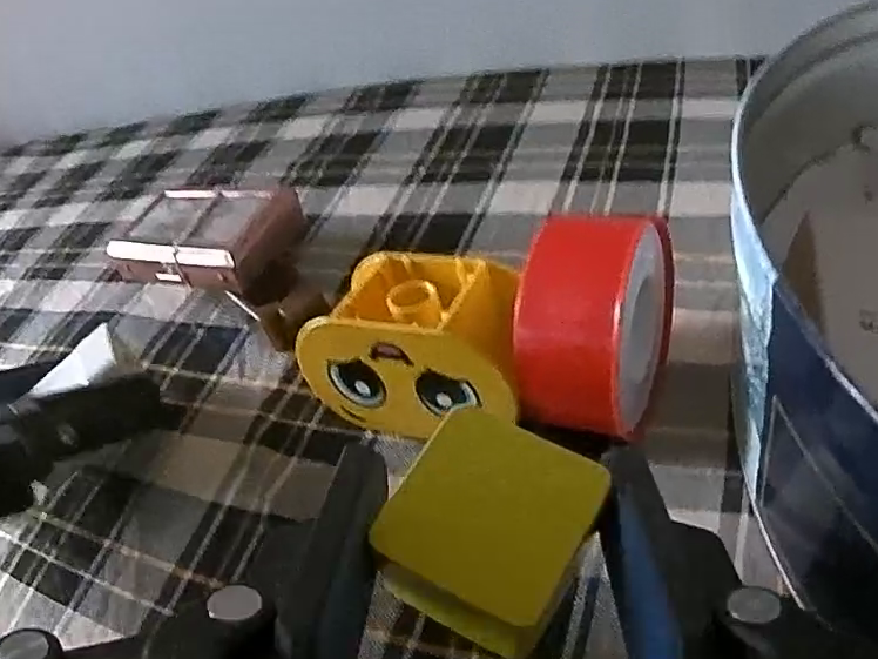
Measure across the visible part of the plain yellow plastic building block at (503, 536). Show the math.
Actual span ≈ 2.9 cm
Edges: (400, 485), (576, 573)
Apparent span = √((576 − 400)² + (573 − 485)²) = 197 px
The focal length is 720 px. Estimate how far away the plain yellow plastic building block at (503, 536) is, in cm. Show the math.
Distance from the camera = focal length × actual span / apparent span = 720 × 2.9 / 197 = 10.6 cm
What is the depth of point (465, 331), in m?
0.164
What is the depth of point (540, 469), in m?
0.108
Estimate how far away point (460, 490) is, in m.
0.105
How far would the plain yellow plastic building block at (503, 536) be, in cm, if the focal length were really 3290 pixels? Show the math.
Distance from the camera = focal length × actual span / apparent span = 3290 × 2.9 / 197 = 48.4 cm
